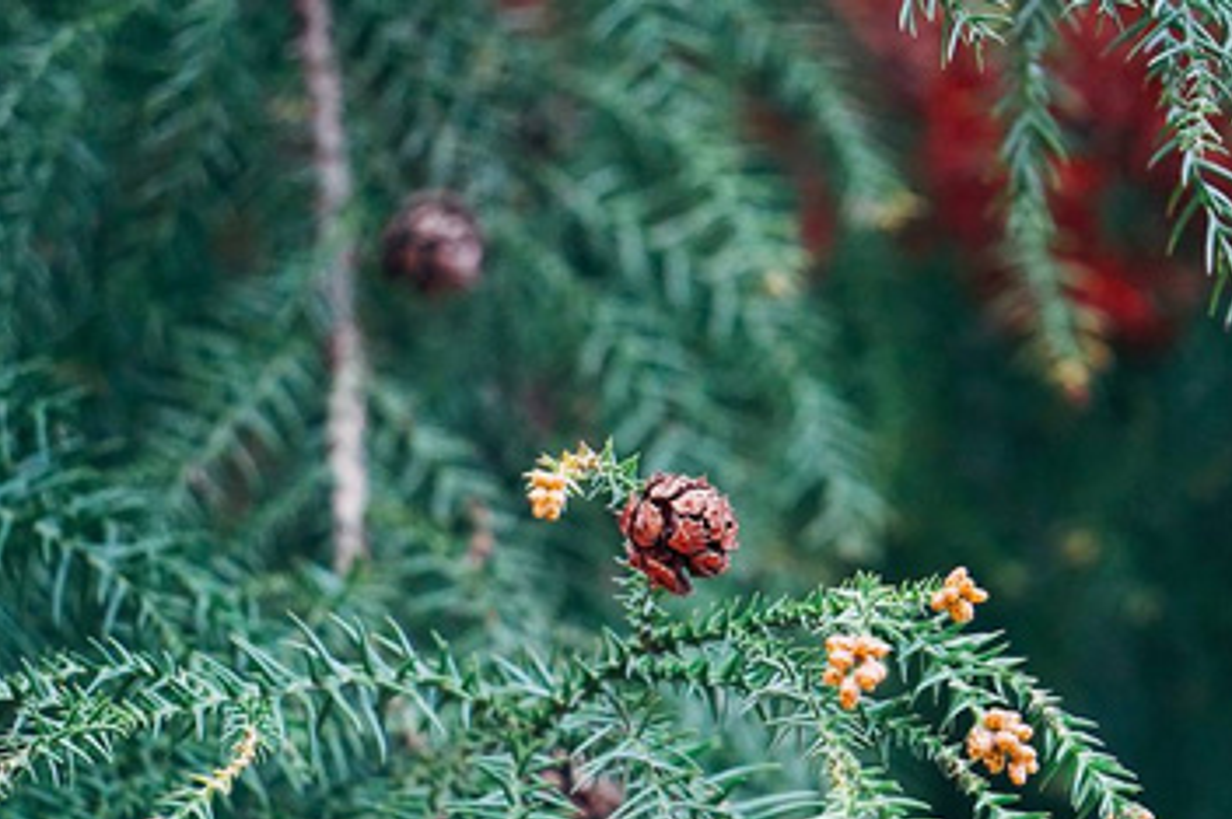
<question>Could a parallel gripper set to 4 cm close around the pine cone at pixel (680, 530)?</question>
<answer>yes</answer>
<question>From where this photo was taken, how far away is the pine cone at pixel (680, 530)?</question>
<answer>35.0 cm</answer>
